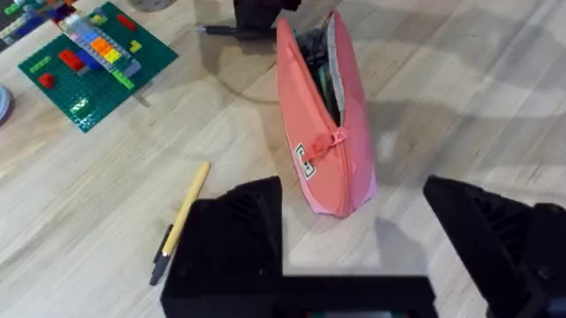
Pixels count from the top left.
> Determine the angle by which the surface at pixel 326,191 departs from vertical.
Approx. 19 degrees
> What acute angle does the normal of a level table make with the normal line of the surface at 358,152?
Approx. 56 degrees
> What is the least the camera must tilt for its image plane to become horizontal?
Approx. 23 degrees
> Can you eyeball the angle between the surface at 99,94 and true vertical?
Approx. 87 degrees
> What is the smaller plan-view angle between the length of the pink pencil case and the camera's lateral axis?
Approx. 80 degrees
